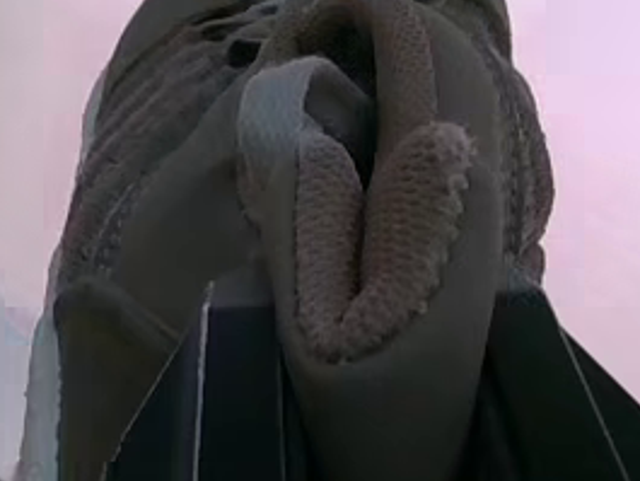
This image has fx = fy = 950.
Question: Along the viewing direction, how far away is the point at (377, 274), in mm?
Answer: ~71 millimeters

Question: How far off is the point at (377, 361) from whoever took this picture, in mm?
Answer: ~67 millimeters

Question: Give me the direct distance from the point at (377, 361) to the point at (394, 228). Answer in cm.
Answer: ~1.1 centimeters

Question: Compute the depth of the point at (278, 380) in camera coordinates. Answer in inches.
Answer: ~2.7 inches

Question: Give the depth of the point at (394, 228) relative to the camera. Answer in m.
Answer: ~0.073 meters

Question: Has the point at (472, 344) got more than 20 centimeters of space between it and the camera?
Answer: no

